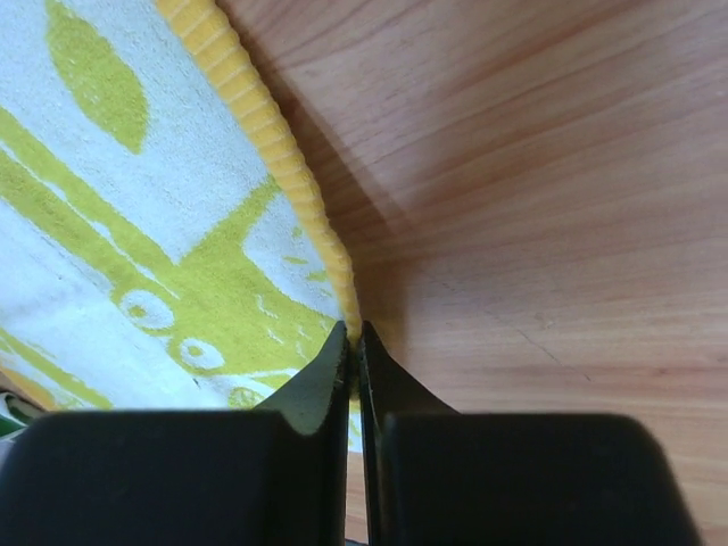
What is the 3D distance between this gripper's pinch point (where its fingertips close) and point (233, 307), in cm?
5.7

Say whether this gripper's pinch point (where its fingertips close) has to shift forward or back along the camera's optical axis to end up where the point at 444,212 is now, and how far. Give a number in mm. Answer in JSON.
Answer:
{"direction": "back", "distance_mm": 37}

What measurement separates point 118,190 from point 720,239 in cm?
17.2

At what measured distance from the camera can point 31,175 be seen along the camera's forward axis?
0.547 ft

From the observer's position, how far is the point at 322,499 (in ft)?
0.196

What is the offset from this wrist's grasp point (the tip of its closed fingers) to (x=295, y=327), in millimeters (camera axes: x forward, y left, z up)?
(20, 23, -1)

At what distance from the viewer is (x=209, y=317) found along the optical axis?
0.192 metres

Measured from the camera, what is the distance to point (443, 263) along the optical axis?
4.90 inches

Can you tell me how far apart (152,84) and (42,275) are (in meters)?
0.171

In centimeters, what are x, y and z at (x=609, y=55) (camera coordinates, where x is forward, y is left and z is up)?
(7.6, -4.4, 3.8)

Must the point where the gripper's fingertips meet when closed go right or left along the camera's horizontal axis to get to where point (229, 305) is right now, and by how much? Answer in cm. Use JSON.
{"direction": "left", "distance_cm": 5.1}

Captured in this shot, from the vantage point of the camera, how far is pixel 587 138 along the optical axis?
0.087 meters

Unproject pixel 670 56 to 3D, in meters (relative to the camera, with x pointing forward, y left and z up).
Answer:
(0.073, -0.052, 0.036)

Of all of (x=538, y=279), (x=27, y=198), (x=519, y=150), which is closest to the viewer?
(x=519, y=150)

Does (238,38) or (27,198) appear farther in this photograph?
(27,198)

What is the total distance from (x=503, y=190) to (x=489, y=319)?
0.152 ft

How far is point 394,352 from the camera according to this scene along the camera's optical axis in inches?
6.48

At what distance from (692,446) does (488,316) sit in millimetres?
82

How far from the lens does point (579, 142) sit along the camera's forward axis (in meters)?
0.088

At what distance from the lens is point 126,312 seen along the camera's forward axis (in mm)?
222

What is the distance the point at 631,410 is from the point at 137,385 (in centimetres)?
29.2

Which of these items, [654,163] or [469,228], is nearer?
[654,163]

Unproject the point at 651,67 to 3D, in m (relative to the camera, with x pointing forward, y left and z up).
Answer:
(0.075, -0.050, 0.035)

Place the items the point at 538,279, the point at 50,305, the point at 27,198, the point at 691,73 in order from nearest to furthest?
the point at 691,73, the point at 538,279, the point at 27,198, the point at 50,305

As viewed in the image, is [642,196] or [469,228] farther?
[469,228]

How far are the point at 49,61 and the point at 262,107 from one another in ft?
0.228

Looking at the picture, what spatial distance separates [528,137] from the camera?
91mm
